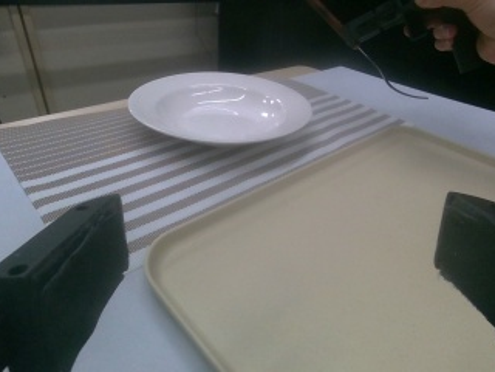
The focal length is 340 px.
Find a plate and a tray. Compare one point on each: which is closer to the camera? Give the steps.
Plate: at (204, 107), depth ≈ 44.3 cm
Tray: at (300, 287), depth ≈ 22.3 cm
Compare the depths: 22.3 < 44.3
Closer to the camera: tray
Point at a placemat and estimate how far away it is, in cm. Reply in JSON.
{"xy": [87, 157], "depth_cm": 33.8}
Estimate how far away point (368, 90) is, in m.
0.583
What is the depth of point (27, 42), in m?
1.224
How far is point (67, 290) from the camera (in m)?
0.066
